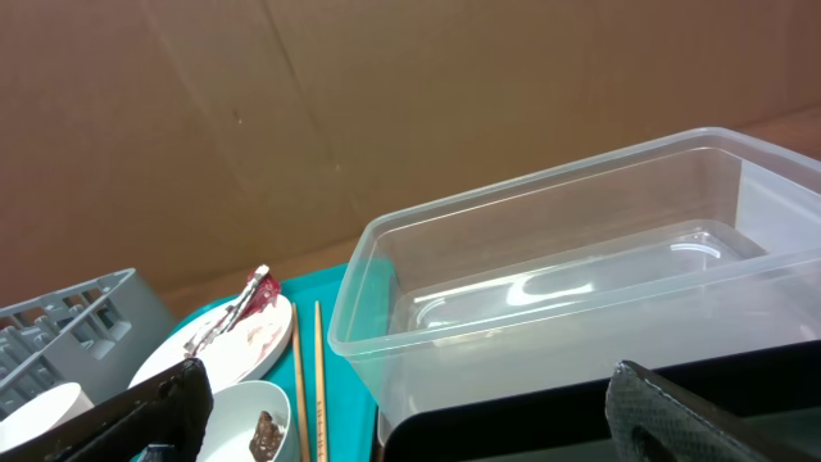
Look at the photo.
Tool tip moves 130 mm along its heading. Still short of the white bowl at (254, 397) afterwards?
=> yes
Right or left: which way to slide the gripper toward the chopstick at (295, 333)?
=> left
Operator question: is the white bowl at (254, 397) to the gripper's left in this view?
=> yes
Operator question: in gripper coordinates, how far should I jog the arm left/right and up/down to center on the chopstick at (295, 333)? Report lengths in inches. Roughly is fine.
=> 5 in left; 9 in down
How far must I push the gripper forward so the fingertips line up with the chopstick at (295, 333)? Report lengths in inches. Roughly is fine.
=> 12 in
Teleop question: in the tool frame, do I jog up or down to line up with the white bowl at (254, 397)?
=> down
